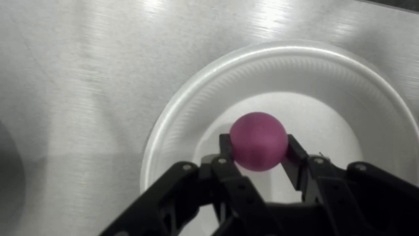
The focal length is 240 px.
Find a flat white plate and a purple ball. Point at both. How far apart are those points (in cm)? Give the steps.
Flat white plate: at (304, 47), depth ≈ 17.6 cm
Purple ball: at (259, 141), depth ≈ 14.6 cm
Difference in the image plane ≈ 7.6 cm
Depth difference = 17.6 - 14.6 = 3.0 cm
Total distance = √(difference in the image plane² + depth difference²) = √(7.6² + 3.0²) = 8.2 cm
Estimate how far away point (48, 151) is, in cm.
19.8
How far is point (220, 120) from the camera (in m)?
0.199
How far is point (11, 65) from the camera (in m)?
0.188
